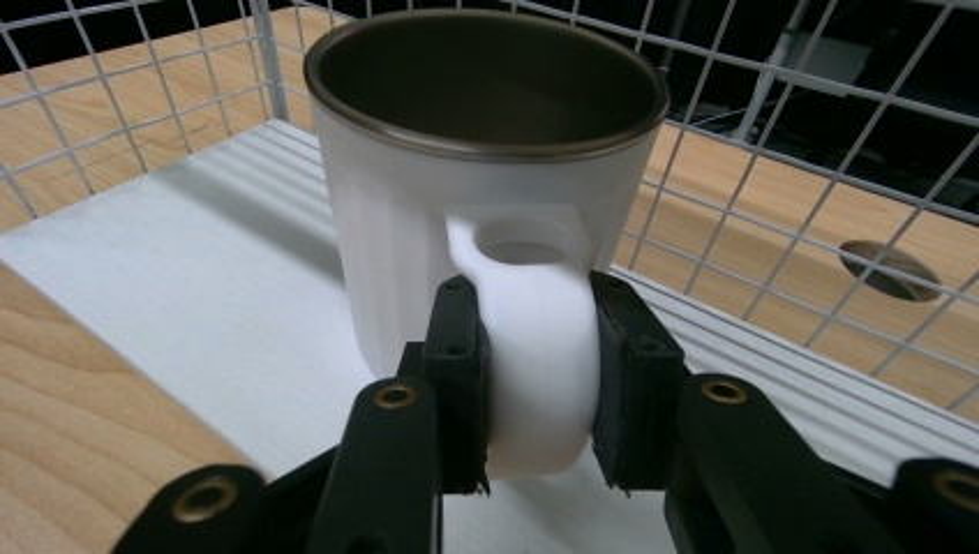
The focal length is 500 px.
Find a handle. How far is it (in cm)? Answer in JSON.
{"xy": [539, 391], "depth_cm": 7.6}
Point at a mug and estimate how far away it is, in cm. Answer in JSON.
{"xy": [488, 109], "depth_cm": 17.3}
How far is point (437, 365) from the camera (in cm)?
6.8
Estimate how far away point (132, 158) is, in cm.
28.8
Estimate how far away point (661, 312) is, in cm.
20.9
